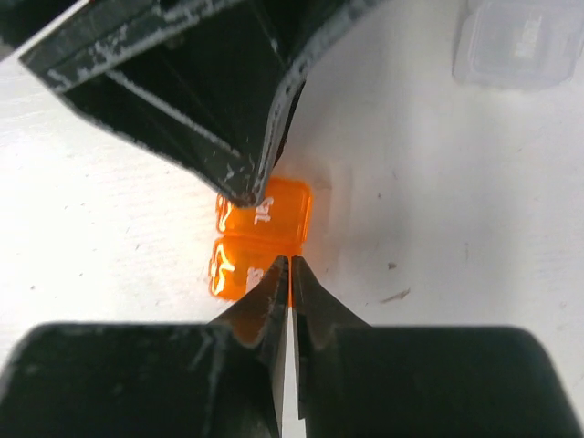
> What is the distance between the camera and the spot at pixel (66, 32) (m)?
0.072
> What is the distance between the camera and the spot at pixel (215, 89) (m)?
0.097
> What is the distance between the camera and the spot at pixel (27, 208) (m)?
0.182
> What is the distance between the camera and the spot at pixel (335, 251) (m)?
0.176
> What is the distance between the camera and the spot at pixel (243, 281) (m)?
0.155
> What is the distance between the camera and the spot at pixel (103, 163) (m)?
0.176
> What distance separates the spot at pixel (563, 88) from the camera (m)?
0.157
